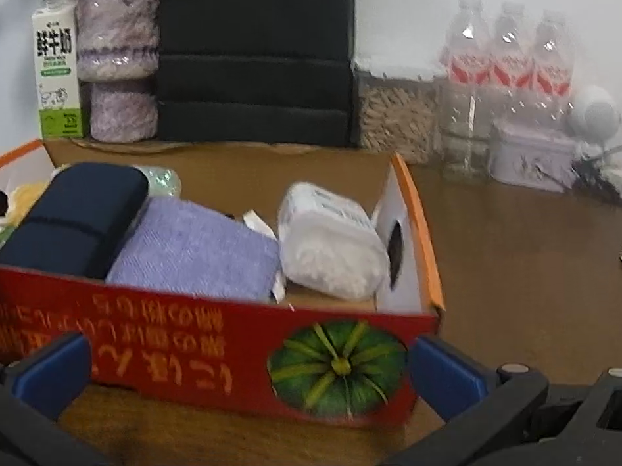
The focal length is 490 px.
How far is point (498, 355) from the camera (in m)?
0.257
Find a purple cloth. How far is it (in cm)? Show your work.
Position in the image: (183, 249)
Edges: (129, 238), (279, 261)
Span in the image = √((279 - 129)² + (261 - 238)²) = 152 px
Physical span ≈ 9.6 cm
Distance from the camera = focal length · physical span / span in the image = 490 · 9.6 / 152 = 30.9 cm
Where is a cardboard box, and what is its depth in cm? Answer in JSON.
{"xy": [256, 359], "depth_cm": 20.3}
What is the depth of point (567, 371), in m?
0.238
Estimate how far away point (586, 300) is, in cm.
30.3
